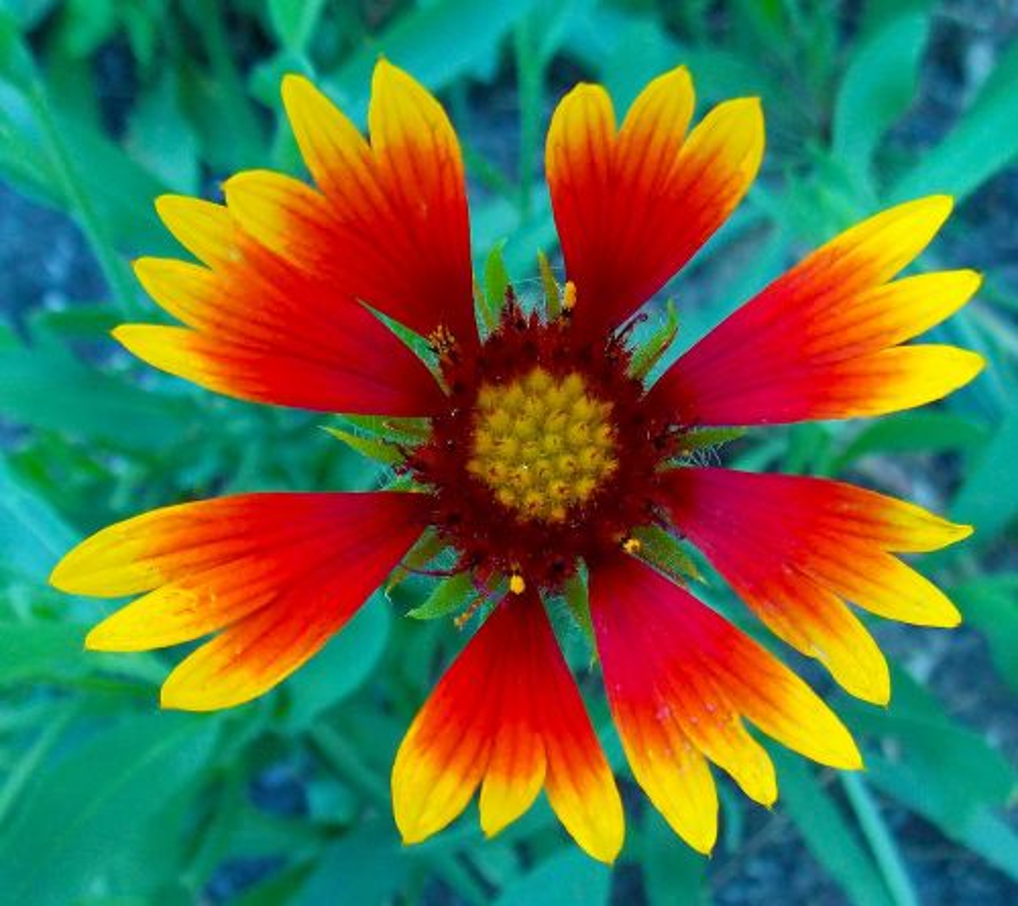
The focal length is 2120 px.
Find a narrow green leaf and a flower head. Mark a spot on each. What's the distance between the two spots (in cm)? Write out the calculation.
Narrow green leaf: at (878, 88), depth ≈ 20.1 cm
Flower head: at (542, 453), depth ≈ 16.0 cm
Offset across the image ≈ 4.8 cm
Depth offset = 20.1 - 16.0 = 4.1 cm
Straight-line distance = √(offset across the image² + depth offset²) = √(4.8² + 4.1²) = 6.3 cm
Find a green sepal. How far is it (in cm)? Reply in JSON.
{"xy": [493, 288], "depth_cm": 15.7}
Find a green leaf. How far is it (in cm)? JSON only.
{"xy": [933, 754], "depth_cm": 18.7}
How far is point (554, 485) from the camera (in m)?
0.159
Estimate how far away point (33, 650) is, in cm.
16.2
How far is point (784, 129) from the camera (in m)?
0.231
